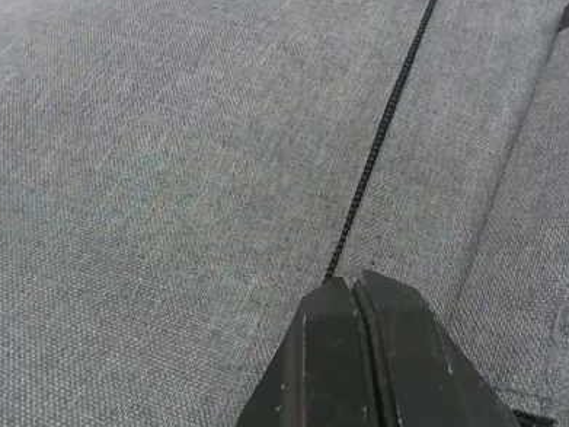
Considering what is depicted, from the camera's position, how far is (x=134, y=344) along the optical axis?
0.092 metres

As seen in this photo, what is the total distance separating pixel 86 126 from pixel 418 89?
6.9cm

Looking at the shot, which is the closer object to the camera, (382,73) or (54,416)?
(54,416)

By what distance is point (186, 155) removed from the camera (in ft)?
0.373

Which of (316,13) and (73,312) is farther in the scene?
(316,13)

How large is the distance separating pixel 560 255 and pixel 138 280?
0.070 metres

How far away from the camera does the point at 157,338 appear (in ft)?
0.302

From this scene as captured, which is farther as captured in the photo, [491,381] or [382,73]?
[382,73]

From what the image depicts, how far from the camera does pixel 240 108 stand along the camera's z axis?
120mm

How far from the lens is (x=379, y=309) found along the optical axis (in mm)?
72

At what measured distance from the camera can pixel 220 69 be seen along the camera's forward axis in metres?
0.126

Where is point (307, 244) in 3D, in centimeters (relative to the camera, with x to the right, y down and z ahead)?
(0.4, 0.5, 10.1)

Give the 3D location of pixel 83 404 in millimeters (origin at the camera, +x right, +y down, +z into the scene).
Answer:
(-30, 29, 86)

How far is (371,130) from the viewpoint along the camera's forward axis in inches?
4.57

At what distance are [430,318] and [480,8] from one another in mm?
98

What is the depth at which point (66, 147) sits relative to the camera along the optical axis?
0.384ft
